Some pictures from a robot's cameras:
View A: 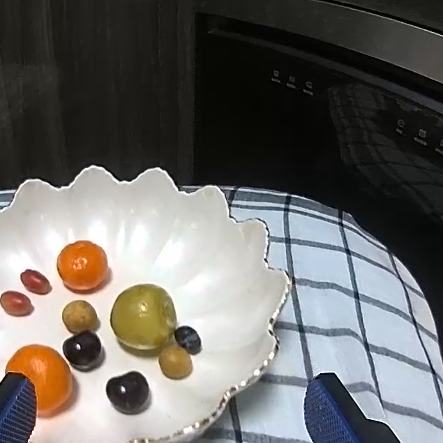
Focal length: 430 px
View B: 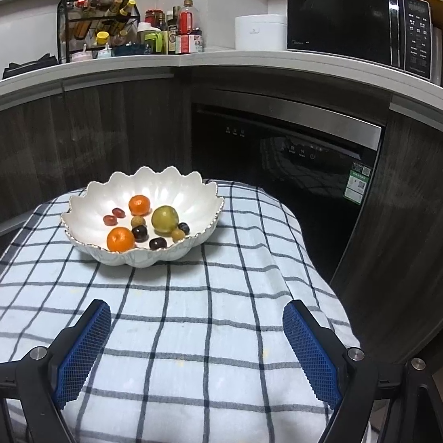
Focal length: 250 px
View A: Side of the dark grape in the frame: left.
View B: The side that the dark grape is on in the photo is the left.
